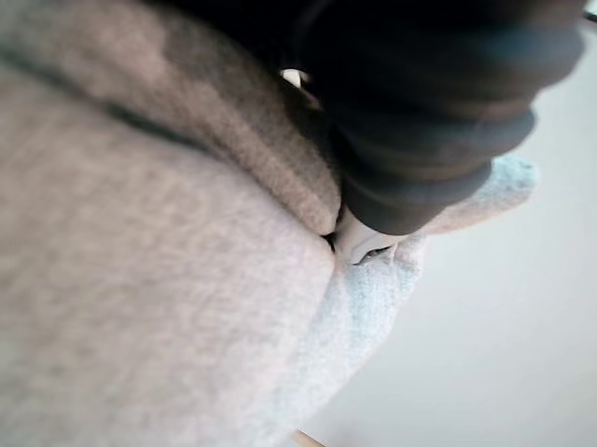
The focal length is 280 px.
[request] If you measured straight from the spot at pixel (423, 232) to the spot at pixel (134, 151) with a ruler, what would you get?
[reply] 80 mm.
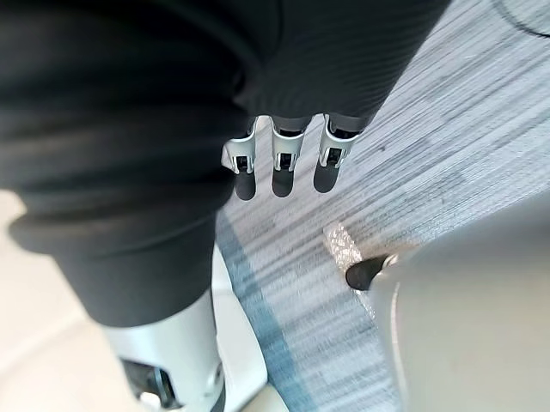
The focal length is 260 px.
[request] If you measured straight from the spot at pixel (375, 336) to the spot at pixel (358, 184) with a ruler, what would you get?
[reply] 321 mm.
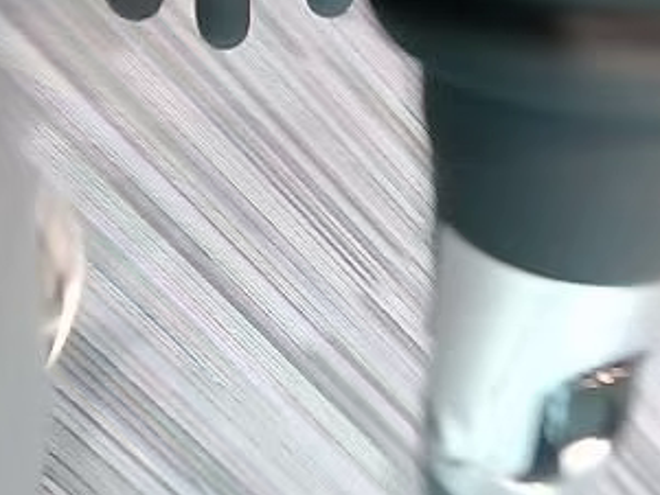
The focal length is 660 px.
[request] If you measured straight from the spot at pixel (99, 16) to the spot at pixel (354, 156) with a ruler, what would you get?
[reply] 261 mm.
